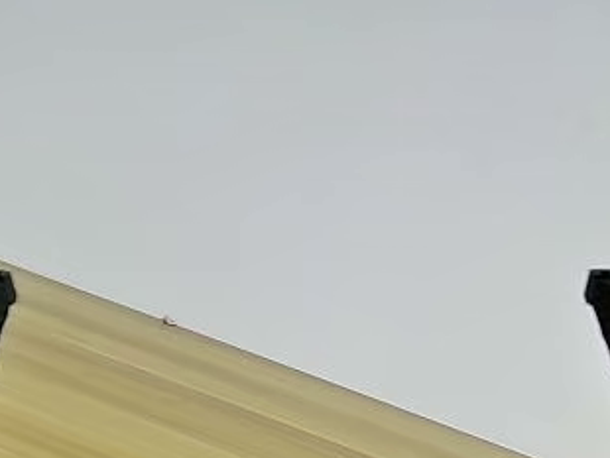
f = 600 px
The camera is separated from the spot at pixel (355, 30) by 71.9 cm.
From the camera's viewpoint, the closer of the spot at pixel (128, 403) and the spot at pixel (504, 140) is the spot at pixel (128, 403).
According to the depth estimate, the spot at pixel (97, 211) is 77.3 cm from the camera.
